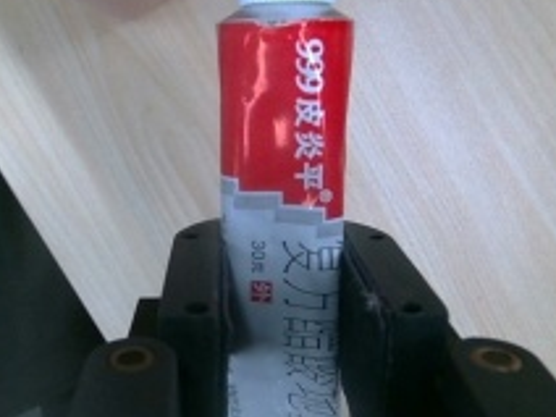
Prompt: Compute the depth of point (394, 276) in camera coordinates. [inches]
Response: 3.4 inches.

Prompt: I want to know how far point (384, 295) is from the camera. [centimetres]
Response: 8.0 centimetres.

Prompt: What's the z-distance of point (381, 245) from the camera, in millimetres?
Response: 97 millimetres.

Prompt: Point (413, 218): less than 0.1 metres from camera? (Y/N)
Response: N.

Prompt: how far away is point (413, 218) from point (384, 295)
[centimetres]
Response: 17.2 centimetres.

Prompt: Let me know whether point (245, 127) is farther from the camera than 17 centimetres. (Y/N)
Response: N.

